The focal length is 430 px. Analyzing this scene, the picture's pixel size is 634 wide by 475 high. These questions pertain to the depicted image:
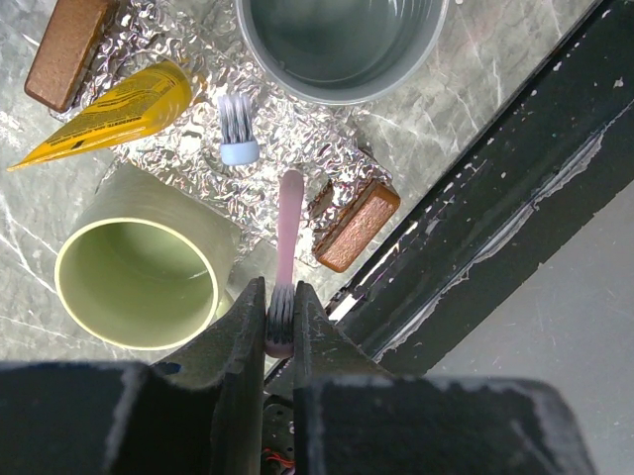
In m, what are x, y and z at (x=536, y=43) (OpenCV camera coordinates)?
(0.142, -0.126, 0.279)

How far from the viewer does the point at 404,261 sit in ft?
1.151

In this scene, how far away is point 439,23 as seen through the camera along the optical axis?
0.187 metres

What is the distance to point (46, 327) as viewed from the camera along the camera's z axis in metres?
0.352

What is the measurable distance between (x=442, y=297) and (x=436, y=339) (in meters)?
0.047

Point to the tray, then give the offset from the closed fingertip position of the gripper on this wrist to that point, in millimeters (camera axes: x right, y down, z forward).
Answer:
(300, 148), offset (2, -66, 83)

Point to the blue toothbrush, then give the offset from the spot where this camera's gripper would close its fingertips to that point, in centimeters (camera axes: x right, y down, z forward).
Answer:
(237, 130), offset (-0.9, -4.5, -4.4)

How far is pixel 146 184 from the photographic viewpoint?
9.51 inches

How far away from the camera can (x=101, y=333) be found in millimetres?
248

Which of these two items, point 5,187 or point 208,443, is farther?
point 5,187

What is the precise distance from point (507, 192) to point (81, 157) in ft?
1.017

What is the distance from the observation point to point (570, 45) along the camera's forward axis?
0.284 meters

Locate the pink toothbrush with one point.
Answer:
(288,228)

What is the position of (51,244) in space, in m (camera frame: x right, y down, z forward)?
(-0.203, 0.006, 0.317)

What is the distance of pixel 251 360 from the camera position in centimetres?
7.9

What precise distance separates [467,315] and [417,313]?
0.045 m

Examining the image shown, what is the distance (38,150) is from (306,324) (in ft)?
0.349

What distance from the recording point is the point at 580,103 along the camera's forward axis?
11.81 inches

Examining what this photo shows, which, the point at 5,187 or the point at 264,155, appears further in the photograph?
the point at 5,187

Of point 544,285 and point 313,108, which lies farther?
point 544,285
